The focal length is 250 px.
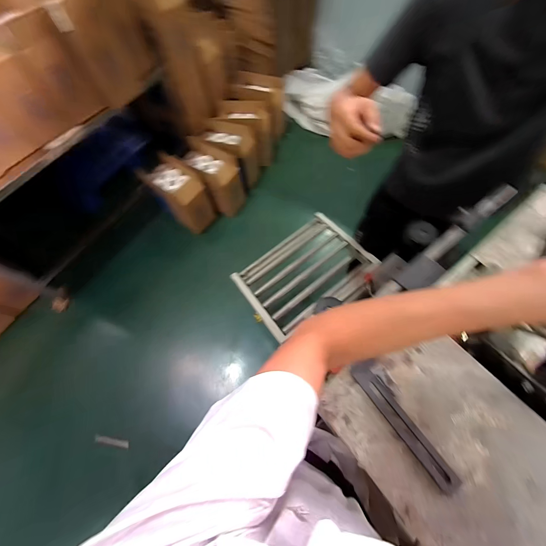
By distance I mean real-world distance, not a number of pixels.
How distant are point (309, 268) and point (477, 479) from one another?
99.0 centimetres

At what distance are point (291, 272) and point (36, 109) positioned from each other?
144.7 cm

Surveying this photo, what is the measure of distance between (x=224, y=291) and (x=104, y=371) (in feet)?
2.49

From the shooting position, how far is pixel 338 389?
1.377 ft

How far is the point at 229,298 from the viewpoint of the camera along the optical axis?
60.88 inches

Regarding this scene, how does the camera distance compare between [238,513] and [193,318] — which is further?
[193,318]

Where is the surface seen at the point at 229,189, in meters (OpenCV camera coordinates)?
(-0.277, -0.536, 1.604)

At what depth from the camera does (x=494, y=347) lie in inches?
16.25

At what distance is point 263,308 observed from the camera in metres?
1.10

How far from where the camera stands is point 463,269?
1.554 ft

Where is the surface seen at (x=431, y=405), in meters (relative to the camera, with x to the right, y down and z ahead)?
(0.251, 0.209, 0.397)

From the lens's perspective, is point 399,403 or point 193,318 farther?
point 193,318

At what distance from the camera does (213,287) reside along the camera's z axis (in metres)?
1.56

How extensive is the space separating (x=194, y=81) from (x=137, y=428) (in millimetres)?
2007

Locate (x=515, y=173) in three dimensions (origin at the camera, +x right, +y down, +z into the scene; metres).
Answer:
(0.545, -0.224, 0.563)

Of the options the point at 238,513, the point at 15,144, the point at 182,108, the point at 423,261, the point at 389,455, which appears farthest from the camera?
the point at 182,108

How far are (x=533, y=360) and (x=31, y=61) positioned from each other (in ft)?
6.09

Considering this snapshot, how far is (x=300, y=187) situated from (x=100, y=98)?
111.0cm

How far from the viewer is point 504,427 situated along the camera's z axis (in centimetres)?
37.4

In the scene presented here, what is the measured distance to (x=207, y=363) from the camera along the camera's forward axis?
1.47m

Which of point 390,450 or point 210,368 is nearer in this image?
point 390,450

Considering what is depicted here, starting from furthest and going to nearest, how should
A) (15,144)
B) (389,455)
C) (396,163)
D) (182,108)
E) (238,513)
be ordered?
(182,108) → (15,144) → (396,163) → (389,455) → (238,513)

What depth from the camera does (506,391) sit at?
391 millimetres
